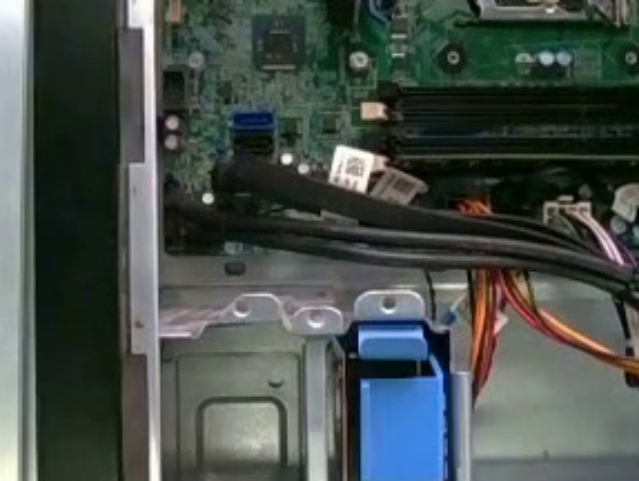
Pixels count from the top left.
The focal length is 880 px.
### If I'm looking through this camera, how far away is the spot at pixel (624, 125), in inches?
14.0 in.

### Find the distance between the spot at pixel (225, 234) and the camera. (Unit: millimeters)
314 mm.

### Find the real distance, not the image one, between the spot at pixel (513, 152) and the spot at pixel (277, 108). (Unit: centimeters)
9.6 cm.

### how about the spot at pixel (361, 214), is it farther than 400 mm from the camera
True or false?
False.

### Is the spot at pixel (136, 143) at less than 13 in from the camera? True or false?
True.

